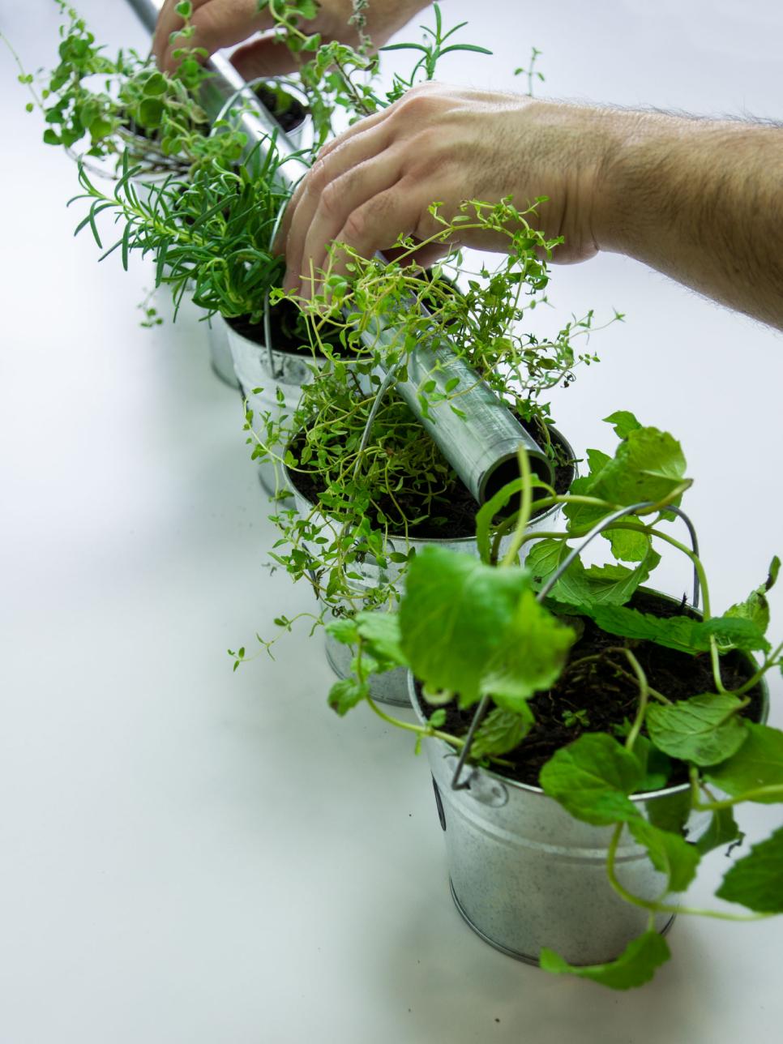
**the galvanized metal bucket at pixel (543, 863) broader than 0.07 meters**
yes

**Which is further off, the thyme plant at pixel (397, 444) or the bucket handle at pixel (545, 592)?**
the thyme plant

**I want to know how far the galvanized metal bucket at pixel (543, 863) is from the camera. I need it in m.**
about 0.526 meters

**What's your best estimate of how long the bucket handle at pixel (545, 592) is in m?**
about 0.108 meters

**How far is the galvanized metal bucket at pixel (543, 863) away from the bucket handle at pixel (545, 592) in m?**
about 0.105 meters

